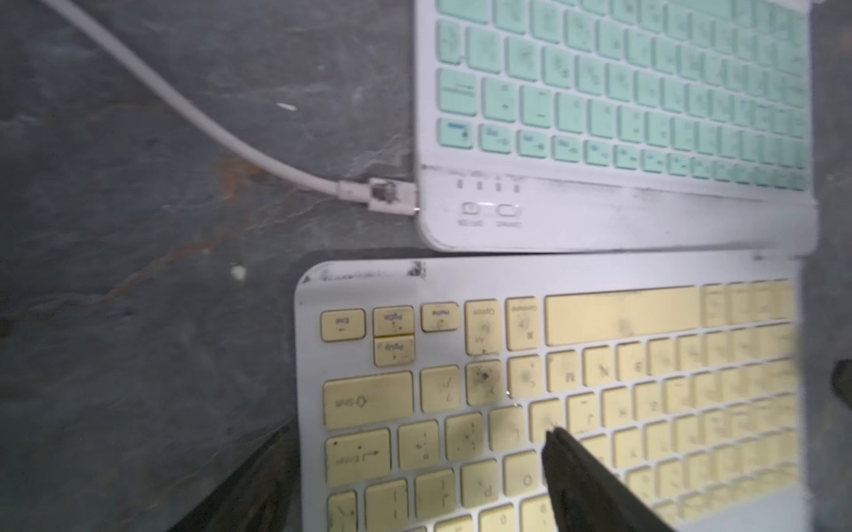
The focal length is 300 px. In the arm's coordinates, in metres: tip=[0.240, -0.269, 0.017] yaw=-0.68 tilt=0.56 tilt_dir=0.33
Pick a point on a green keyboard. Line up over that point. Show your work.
Green keyboard: pixel (670, 89)
Spot straight below the gripper: (415, 423)
Gap right in the picture ≈ 0.129 m
Gap up in the picture ≈ 0.130 m
Picture right, in the arm's axes = (cos(yaw), sin(yaw)) = (cos(-0.68), sin(-0.68)) = (0.778, -0.629)
Picture up, in the arm's axes = (-sin(yaw), cos(yaw)) = (0.629, 0.778)
Move = gap right × picture right + gap up × picture up = 0.129 × (0.778, -0.629) + 0.130 × (0.629, 0.778) = (0.182, 0.020) m
Target = tip + move = (0.240, -0.269) + (0.182, 0.020) = (0.422, -0.249) m
Length of the move = √(0.182² + 0.020²) = 0.183 m
Lined up already (within 0.02 m)? 0.183 ≥ 0.02, so no
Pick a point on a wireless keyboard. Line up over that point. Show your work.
Wireless keyboard: pixel (640, 350)
Spot straight below the gripper: (415, 423)
Gap right in the picture ≈ 0.104 m
Gap up in the picture ≈ 0.016 m
Picture right, in the arm's axes = (cos(yaw), sin(yaw)) = (cos(-0.68), sin(-0.68)) = (0.778, -0.629)
Picture up, in the arm's axes = (-sin(yaw), cos(yaw)) = (0.629, 0.778)
Move = gap right × picture right + gap up × picture up = 0.104 × (0.778, -0.629) + 0.016 × (0.629, 0.778) = (0.091, -0.053) m
Target = tip + move = (0.240, -0.269) + (0.091, -0.053) = (0.331, -0.322) m
Length of the move = √(0.091² + (-0.053)²) = 0.105 m
Lined up already (within 0.02 m)? 0.105 ≥ 0.02, so no
